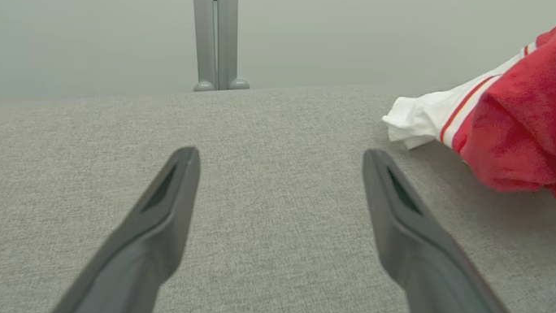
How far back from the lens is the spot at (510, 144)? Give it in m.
0.22
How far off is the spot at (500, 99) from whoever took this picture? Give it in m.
0.21
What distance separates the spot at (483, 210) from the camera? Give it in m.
0.27
